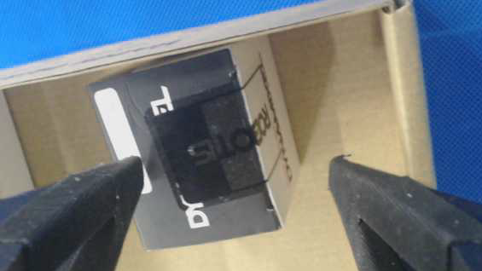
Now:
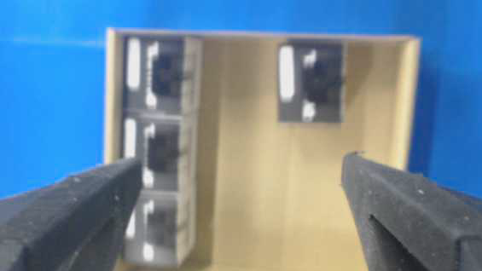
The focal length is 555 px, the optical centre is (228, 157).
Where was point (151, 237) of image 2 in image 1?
out of view
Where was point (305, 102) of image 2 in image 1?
[185, 199]
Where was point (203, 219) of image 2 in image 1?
out of view
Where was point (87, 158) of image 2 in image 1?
out of view
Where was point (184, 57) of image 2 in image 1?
out of view
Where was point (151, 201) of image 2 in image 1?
out of view
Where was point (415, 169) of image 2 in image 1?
hidden
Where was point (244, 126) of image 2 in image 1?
hidden
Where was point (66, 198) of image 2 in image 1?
on the gripper
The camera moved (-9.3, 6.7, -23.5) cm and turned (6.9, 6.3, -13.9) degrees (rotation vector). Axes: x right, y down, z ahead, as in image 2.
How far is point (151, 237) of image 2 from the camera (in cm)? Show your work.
Match in image 1: out of view, so can't triangulate
Depth ≈ 44.7 cm
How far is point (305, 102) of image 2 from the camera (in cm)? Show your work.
Match in image 1: (185, 199)
Lens distortion: small
With the camera's turn undone = (185, 199) rotated by (-6.9, -6.3, 13.9) degrees = (105, 248)
Disparity in x = 105 − 305 = -200 px
Pixels from centre = 105 − 228 = -123 px
Depth = (focal length × move right − pixels from centre × move ahead) ÷ disparity = (555 × (-9.3) − (-123) × (-23.5)) ÷ (-200) = (-5161.5 − 2890.5) ÷ (-200) = -8052 ÷ (-200) = 40.3 cm
